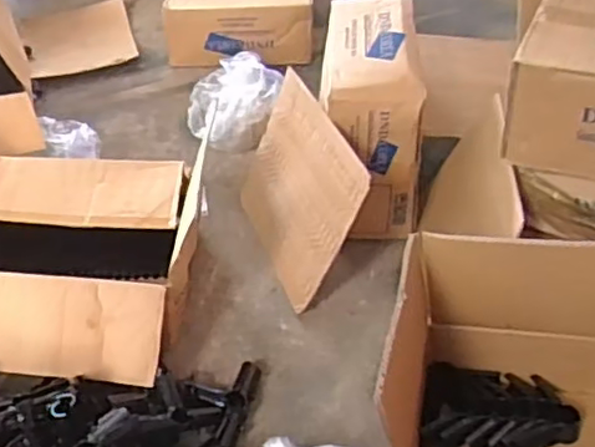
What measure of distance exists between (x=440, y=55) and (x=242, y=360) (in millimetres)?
868

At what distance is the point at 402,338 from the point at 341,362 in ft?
1.015

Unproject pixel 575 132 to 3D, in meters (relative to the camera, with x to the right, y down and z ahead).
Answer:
(0.330, -0.109, 0.909)

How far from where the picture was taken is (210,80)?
1.519 metres

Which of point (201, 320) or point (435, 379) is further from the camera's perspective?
point (201, 320)

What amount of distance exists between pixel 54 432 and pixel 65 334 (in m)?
0.155

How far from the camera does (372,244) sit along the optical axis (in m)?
1.227

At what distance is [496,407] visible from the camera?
88.7cm

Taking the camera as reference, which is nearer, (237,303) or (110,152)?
(237,303)

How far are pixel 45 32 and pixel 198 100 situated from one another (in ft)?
1.935

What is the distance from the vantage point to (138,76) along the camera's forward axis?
1.676m

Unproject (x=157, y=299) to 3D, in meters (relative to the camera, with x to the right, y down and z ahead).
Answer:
(-0.188, 0.102, 0.963)

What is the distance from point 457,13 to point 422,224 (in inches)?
32.86

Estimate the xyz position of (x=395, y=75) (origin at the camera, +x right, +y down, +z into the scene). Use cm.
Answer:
(14.3, -22.0, 110.5)

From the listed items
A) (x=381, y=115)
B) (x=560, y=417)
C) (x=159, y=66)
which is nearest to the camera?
(x=560, y=417)

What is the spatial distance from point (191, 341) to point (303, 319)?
0.174 metres

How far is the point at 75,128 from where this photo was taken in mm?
1311

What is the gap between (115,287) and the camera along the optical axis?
3.170 feet

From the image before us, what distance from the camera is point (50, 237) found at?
3.760 feet

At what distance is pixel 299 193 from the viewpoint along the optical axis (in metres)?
1.164

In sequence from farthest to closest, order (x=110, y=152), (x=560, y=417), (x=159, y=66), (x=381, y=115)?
1. (x=159, y=66)
2. (x=110, y=152)
3. (x=381, y=115)
4. (x=560, y=417)

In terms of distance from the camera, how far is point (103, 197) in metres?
1.133

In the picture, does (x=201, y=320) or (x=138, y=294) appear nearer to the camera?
(x=138, y=294)
